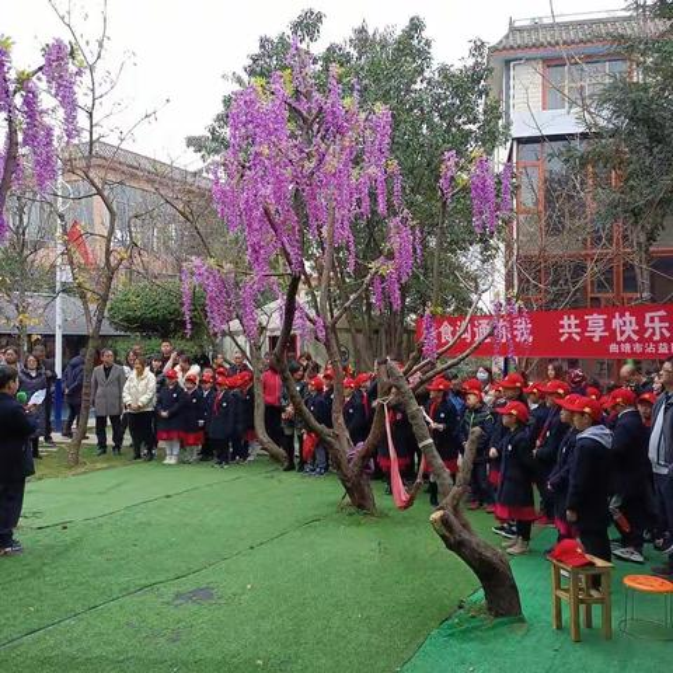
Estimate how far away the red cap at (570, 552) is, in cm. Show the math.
Edges: (550, 557), (589, 557)
Physical size ~ 22.4 cm
Apparent size = 589 - 550 = 39 px
Focal length ~ 700 px
Distance = focal length * physical size / apparent size = 700 * 22.4 / 39 = 402.1 cm
